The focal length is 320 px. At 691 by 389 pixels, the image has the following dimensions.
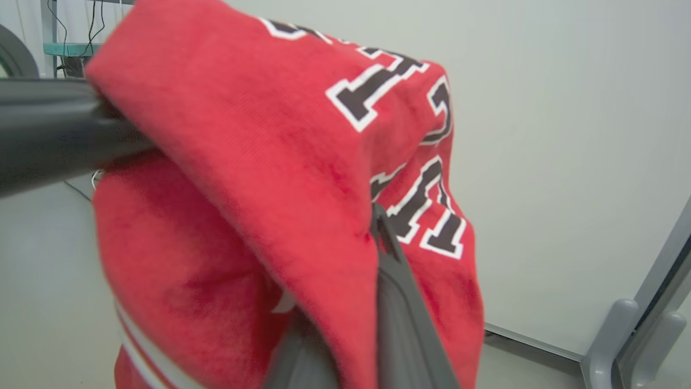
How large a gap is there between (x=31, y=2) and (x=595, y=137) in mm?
2054

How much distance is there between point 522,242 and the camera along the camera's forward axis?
0.593m

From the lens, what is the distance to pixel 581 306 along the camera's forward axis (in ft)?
1.917

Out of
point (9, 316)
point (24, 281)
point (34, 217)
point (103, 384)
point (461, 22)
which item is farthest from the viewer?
point (34, 217)

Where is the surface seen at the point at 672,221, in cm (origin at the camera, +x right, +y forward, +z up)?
(53.6, 47.2, -4.5)

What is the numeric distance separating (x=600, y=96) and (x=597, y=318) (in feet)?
1.381

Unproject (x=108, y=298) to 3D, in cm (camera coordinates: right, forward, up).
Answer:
(-57.7, 78.7, -25.4)

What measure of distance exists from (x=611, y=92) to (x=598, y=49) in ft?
0.224

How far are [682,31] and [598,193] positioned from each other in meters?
0.258

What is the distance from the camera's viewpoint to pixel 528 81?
1.644ft

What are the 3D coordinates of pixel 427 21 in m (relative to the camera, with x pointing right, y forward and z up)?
(0.140, 0.538, 0.298)

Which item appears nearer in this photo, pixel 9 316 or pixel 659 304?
pixel 659 304

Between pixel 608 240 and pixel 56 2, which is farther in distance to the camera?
pixel 56 2

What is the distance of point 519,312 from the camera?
64.6 centimetres

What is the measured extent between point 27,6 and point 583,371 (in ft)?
7.442

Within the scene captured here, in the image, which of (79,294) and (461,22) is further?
(79,294)

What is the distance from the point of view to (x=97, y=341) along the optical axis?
0.678 m

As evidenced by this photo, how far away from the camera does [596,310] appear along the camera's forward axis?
1.883 ft

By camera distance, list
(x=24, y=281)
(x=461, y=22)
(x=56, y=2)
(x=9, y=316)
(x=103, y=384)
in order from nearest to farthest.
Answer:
(x=461, y=22) < (x=103, y=384) < (x=9, y=316) < (x=24, y=281) < (x=56, y=2)

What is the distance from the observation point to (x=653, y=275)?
511 millimetres

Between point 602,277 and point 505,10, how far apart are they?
0.501 m

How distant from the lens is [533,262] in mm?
597

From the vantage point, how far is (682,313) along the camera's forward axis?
507mm
